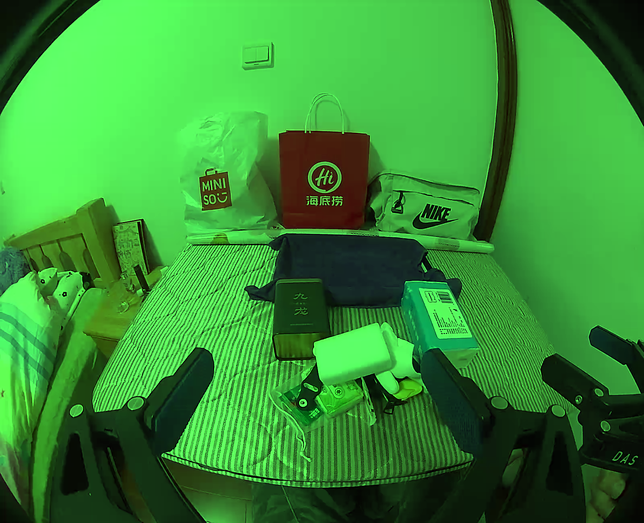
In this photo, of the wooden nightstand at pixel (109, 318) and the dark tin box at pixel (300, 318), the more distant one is the wooden nightstand.
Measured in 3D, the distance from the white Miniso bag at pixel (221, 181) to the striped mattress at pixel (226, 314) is 324mm.
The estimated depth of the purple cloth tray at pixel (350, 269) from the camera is 540mm.
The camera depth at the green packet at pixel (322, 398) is 283mm.
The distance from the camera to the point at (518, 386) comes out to 291mm.
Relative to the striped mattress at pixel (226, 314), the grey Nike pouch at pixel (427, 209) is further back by 184mm.
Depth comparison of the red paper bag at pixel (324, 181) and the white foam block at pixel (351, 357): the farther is the red paper bag.
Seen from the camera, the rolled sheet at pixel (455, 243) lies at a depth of 619mm.
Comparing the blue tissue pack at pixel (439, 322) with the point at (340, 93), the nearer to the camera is the blue tissue pack at pixel (439, 322).
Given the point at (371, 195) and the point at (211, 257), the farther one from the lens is the point at (371, 195).
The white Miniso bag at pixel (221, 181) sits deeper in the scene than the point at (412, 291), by 129mm.
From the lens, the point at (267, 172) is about 646mm away.
